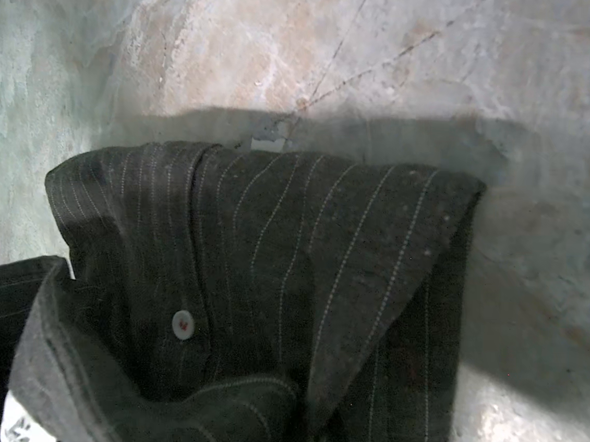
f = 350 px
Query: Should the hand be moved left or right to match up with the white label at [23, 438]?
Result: Left
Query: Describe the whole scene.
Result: A dark grey garment with thin light pinstripes lies folded on a pale, stone-like surface with veins and cracks. A small light button is visible on the fabric, and a white piece with dark markings shows at the bottom left corner. The garment casts a soft shadow on the surface behind it.
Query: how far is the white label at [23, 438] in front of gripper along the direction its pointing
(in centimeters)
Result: Approximately 1.8 cm
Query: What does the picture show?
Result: A dark pinstriped garment with a pale button lies folded on a marble-like surface.
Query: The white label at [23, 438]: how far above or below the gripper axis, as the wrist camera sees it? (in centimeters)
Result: 3.0 cm down
